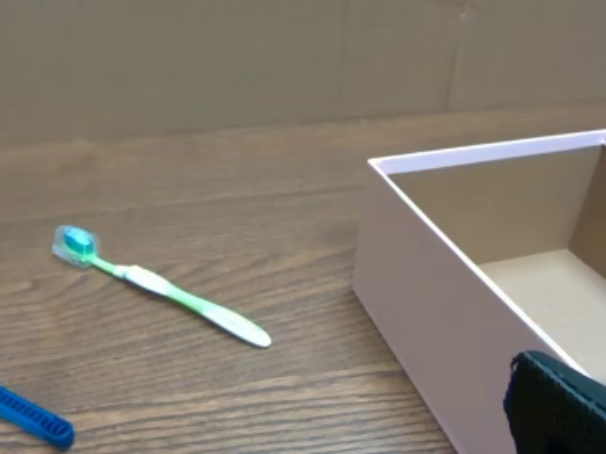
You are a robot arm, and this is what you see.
- State whether the toothbrush at (x=74, y=247) appears left or right of the gripper.
- Left
- How far ahead of the fingertips is the toothbrush at (x=74, y=247), measured along the gripper's pointing direction?
- 26.1 centimetres
